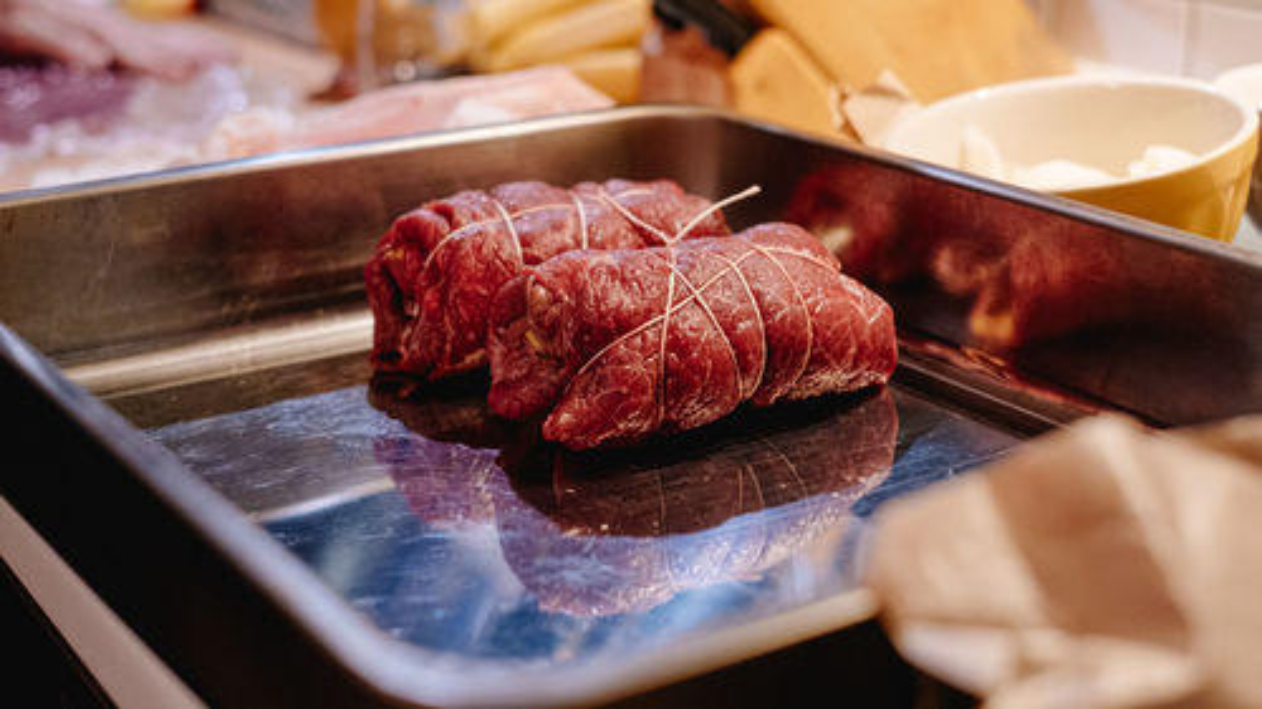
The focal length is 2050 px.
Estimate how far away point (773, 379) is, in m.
0.572
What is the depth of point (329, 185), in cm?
67.2
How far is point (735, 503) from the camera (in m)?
0.535
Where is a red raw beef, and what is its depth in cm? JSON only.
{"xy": [680, 336], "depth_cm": 55.5}
